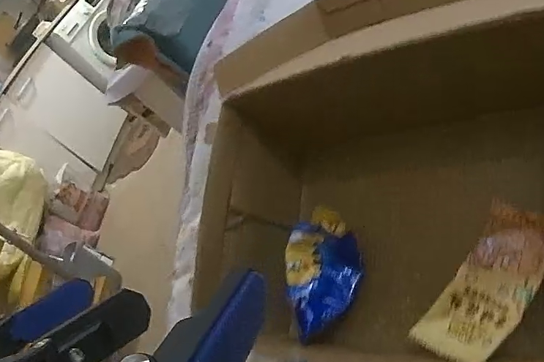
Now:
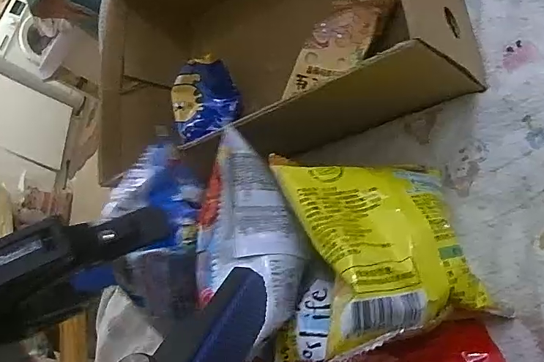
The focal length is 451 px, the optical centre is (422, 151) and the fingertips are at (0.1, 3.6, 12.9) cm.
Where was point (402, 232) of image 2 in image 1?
out of view
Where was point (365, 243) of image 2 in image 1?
out of view
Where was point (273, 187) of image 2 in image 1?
out of view
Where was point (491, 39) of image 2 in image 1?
out of view
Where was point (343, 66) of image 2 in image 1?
[505, 297]
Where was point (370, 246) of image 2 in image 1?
out of view
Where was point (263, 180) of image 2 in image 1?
out of view
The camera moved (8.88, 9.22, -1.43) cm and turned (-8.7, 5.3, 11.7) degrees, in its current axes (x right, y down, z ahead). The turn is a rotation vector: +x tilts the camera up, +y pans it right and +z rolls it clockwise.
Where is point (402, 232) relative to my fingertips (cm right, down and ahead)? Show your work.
Same point in image 1: out of view, so can't triangulate
Depth by eye ≈ 18.0 cm
Right of the camera = (x - centre x) · depth / focal length = (402 - 422) · 18.0 / 451 = -0.8 cm
Down from the camera = (y - centre y) · depth / focal length = (232 - 151) · 18.0 / 451 = 3.2 cm
Offset = (right, down, depth) - fingertips = (-0.8, 3.2, 18.0) - (0.1, 3.6, 12.9) = (-0.9, -0.4, 5.1) cm
Between the fingers? no
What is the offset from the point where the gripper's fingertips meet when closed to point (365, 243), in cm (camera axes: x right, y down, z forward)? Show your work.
Same point in image 1: out of view, so can't triangulate
Depth by eye ≈ 17.2 cm
Right of the camera = (x - centre x) · depth / focal length = (365 - 422) · 17.2 / 451 = -2.2 cm
Down from the camera = (y - centre y) · depth / focal length = (243 - 151) · 17.2 / 451 = 3.5 cm
Offset = (right, down, depth) - fingertips = (-2.2, 3.5, 17.2) - (0.1, 3.6, 12.9) = (-2.3, -0.1, 4.3) cm
Between the fingers? no
